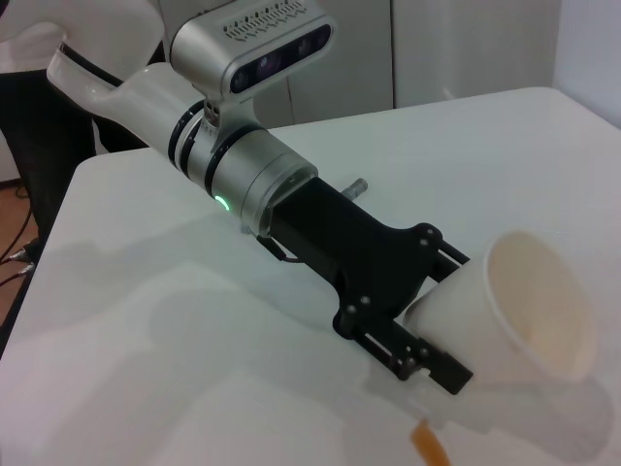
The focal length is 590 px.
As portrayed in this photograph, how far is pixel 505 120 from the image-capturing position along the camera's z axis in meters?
0.700

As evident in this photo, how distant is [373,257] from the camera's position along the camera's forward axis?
326mm

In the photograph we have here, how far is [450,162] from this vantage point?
0.625m

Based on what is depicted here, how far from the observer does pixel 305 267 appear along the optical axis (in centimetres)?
48.8

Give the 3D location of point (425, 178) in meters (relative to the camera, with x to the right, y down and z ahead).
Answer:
(0.111, -0.058, 0.601)

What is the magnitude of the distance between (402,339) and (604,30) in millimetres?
533

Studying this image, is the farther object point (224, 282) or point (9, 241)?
point (9, 241)

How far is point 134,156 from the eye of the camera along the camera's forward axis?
2.284ft

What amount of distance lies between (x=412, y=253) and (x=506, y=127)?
41.3 centimetres

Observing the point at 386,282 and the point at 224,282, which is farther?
the point at 224,282

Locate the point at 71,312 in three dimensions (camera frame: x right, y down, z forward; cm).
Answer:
(-19.3, 6.1, 46.4)

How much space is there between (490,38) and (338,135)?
381 mm

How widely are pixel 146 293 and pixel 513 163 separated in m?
0.386

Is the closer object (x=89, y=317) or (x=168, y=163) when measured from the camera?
(x=89, y=317)

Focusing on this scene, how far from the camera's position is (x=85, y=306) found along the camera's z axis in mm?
469

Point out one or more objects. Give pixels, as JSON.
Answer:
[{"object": "cup", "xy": [529, 331]}]

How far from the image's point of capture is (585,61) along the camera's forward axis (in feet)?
2.327

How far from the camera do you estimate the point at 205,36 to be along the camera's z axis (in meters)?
0.297
